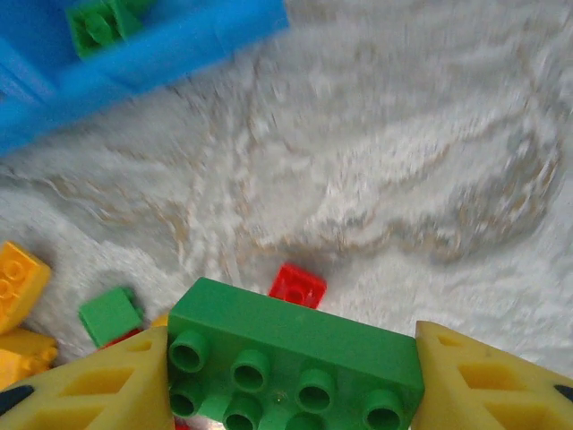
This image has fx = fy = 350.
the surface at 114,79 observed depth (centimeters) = 21.1
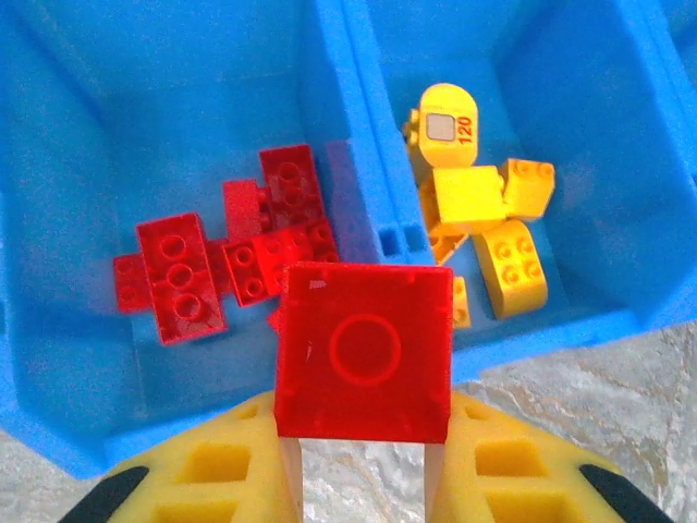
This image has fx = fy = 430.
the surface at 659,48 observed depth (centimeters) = 20.9
